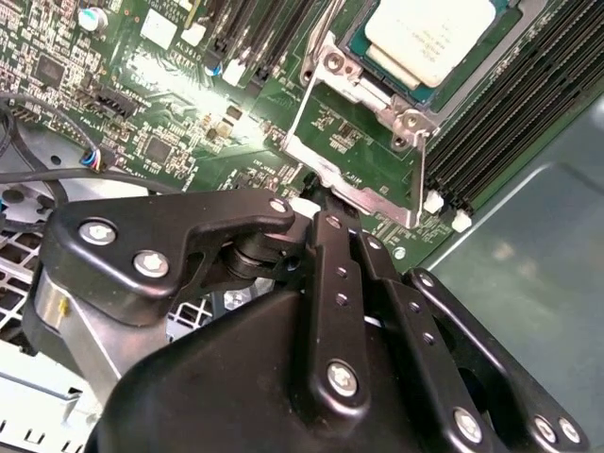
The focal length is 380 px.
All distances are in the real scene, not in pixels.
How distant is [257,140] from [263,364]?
0.465 ft

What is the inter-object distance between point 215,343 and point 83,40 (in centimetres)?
16.7

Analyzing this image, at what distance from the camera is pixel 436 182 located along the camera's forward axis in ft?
0.628

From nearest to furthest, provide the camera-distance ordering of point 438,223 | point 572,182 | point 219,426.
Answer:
point 219,426 < point 572,182 < point 438,223

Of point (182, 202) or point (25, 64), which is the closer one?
point (182, 202)

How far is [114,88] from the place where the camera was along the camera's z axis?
18.0cm

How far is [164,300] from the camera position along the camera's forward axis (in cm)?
7.1

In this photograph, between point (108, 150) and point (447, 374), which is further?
point (108, 150)

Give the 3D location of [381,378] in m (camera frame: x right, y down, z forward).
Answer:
(0.017, 0.033, 0.079)

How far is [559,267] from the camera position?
0.510 feet

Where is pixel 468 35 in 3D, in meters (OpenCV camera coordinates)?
(0.071, -0.080, 0.157)

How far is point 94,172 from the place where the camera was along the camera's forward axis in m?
0.189

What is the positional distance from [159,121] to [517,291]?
18.9cm

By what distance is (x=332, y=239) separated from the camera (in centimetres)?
11.4

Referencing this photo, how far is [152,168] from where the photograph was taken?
201 millimetres

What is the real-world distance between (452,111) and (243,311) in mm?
151

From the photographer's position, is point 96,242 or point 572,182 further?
point 572,182

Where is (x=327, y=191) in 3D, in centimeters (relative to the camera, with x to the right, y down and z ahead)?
(1.1, -1.4, 15.9)

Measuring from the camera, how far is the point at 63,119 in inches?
7.36

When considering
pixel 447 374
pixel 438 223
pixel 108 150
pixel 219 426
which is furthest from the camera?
pixel 438 223

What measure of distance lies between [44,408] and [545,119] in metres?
0.281

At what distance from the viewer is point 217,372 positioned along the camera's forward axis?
0.063 m

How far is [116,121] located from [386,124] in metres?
0.136
